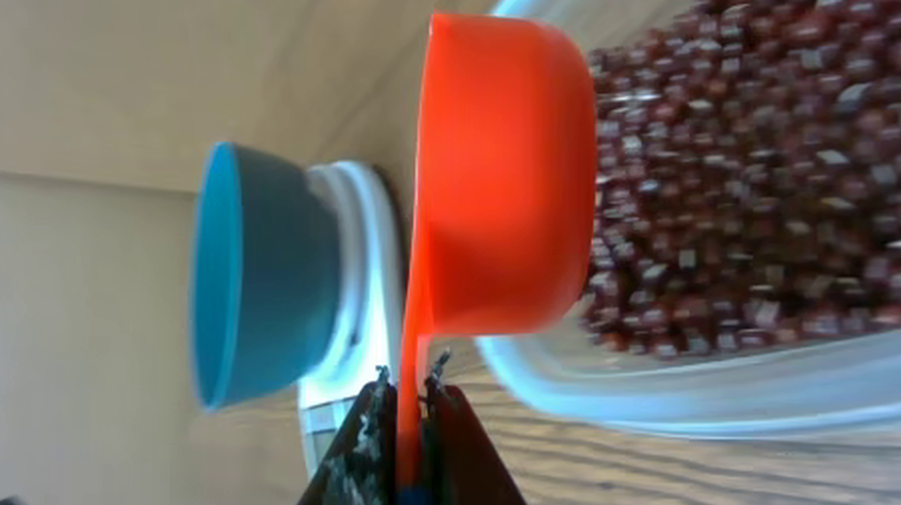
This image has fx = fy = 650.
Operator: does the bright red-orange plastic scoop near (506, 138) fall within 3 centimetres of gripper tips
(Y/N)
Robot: N.
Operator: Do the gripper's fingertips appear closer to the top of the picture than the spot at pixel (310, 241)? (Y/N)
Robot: N.
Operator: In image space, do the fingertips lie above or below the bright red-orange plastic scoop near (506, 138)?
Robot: Below.
